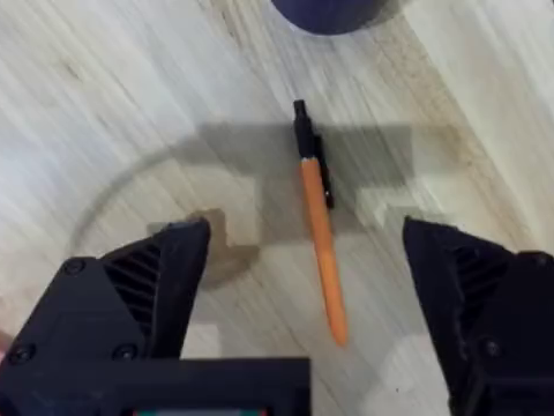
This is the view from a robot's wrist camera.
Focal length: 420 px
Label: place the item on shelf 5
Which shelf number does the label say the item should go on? Shelf 5
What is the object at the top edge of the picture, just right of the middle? It is the bottom part of a dark blue or purple rounded object, only partly in view.
Measure the straight-line distance from the light wooden counter at <67, 127> to the spot at pixel <405, 26>. Answer in millimetres. Roughly is fine. 200 millimetres
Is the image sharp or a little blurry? The image is a little soft and blurry.
Work out how far the light wooden counter at <67, 127> is from the camera's viewpoint. Answer in millimetres. Roughly is fine. 235 millimetres
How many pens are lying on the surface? One pen
how far away is the spot at pixel <436, 111> from the camera in this shot
Answer in millimetres. Roughly is fine. 251 millimetres
